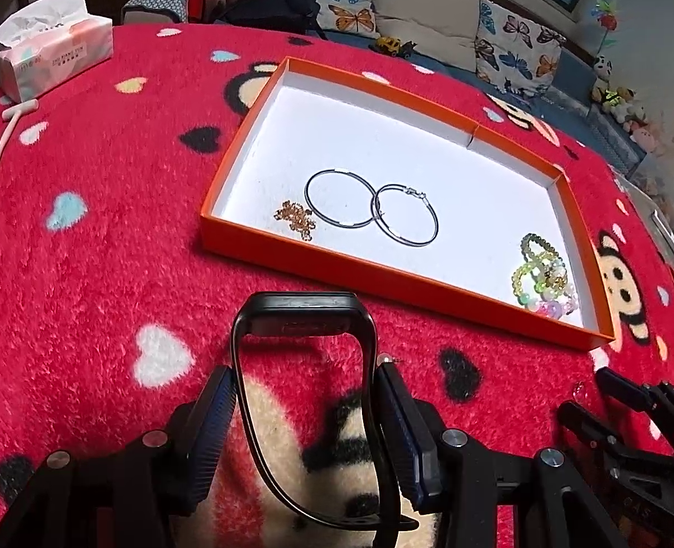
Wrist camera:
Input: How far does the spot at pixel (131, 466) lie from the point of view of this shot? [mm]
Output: Around 58 mm
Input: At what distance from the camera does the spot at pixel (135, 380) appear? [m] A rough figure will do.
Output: Around 0.13 m
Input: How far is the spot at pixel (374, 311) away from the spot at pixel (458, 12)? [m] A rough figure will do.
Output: Around 1.82 m
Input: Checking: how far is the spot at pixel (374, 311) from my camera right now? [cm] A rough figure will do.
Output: Around 19 cm
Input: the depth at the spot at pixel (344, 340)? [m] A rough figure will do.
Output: Around 0.17 m
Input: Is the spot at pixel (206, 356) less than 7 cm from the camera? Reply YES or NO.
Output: NO
